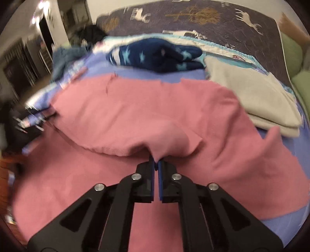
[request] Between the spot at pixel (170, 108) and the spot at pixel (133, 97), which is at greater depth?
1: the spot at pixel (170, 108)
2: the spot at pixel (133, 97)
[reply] 2
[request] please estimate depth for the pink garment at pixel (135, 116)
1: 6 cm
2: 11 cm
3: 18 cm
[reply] 3
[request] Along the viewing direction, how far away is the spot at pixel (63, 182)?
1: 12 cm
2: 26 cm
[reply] 1
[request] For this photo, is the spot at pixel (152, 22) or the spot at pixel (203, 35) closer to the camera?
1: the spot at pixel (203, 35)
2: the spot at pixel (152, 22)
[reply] 1
